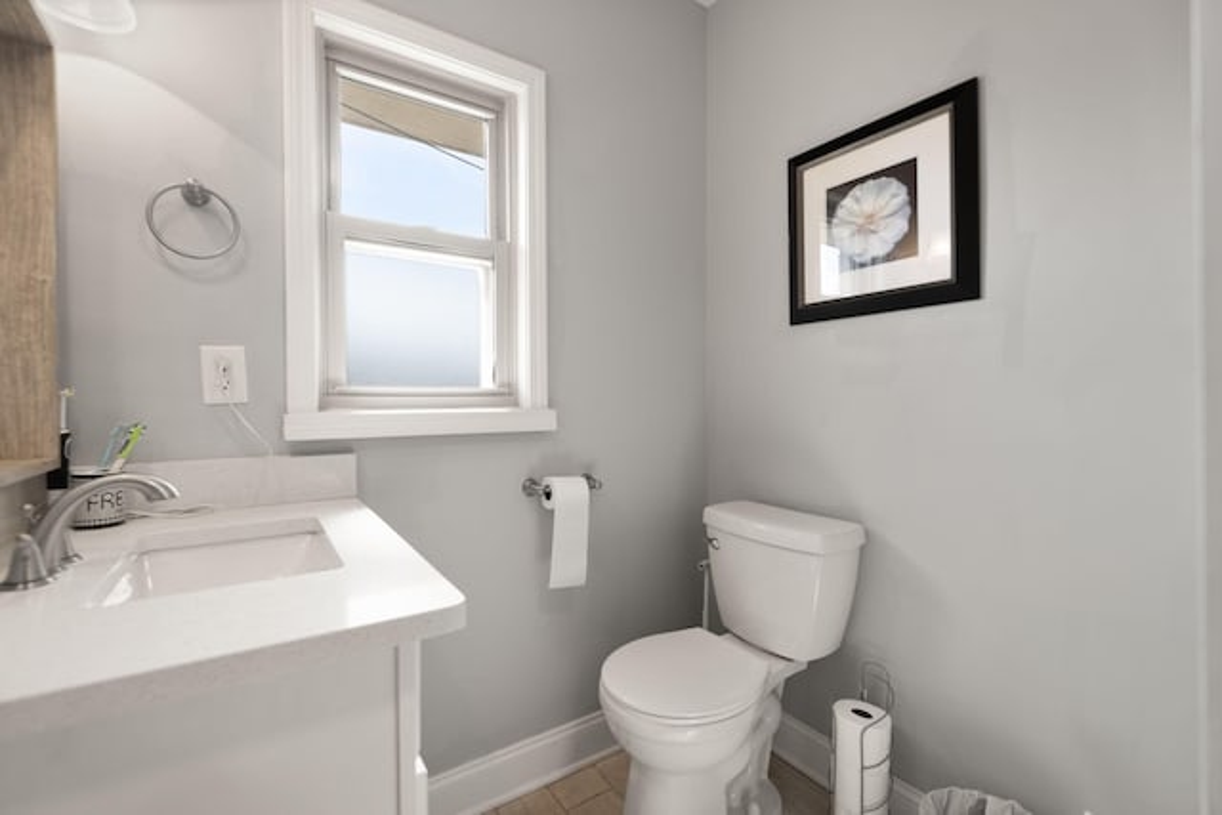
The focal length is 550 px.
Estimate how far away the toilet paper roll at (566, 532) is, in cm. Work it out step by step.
Endpoints: (566, 475), (566, 588)
Real size ≈ 31.7 cm
Apparent size = 588 - 475 = 113 px
Depth = focal length * real size / apparent size = 550 * 31.7 / 113 = 154.3 cm
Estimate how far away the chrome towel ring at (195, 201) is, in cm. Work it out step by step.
Endpoints: (144, 220), (241, 221)
Real size ≈ 20.2 cm
Apparent size = sqrt((241 - 144)^2 + (221 - 220)^2) = 97 px
Depth = focal length * real size / apparent size = 550 * 20.2 / 97 = 114.5 cm
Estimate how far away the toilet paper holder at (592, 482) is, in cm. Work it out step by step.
Endpoints: (521, 488), (602, 482)
Real size ≈ 23.3 cm
Apparent size = sqrt((602 - 521)^2 + (488 - 482)^2) = 81 px
Depth = focal length * real size / apparent size = 550 * 23.3 / 81 = 158.2 cm
